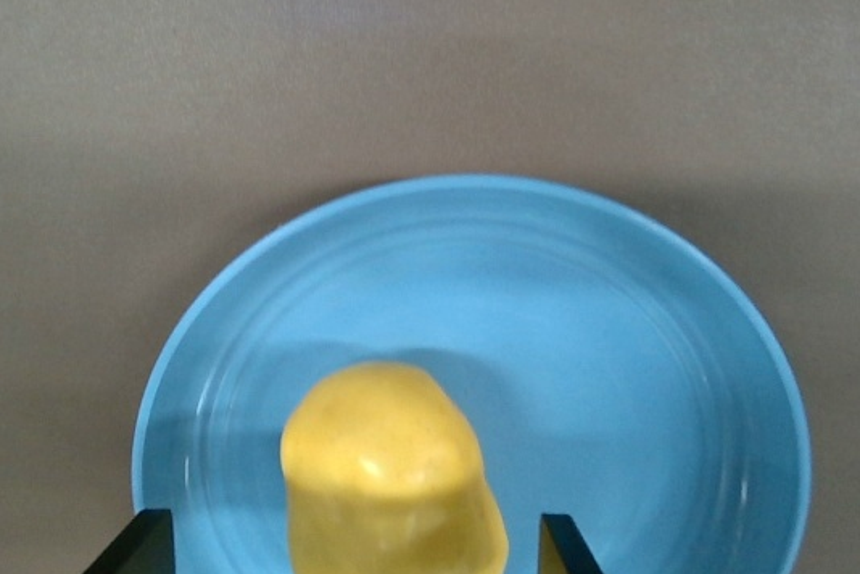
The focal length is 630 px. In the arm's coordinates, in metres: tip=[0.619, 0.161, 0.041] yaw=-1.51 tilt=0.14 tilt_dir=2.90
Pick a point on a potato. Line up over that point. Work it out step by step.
Potato: at (390, 531)
Where the gripper would land: (362, 526)
Gap right in the picture ≈ 0.007 m
Gap up in the picture ≈ 0.005 m
Picture right, in the arm's axes = (cos(yaw), sin(yaw)) = (cos(-1.51), sin(-1.51)) = (0.061, -0.998)
Picture up, in the arm's axes = (-sin(yaw), cos(yaw)) = (0.998, 0.061)
Move = gap right · picture right + gap up · picture up = 0.007 · (0.061, -0.998) + 0.005 · (0.998, 0.061) = (0.005, -0.007) m
New position = tip + move = (0.619, 0.161) + (0.005, -0.007) = (0.624, 0.154) m
Distance to move = √(0.005² + (-0.007)²) = 0.009 m
Lined up before moving (within 0.02 m)? 0.009 < 0.02, so yes
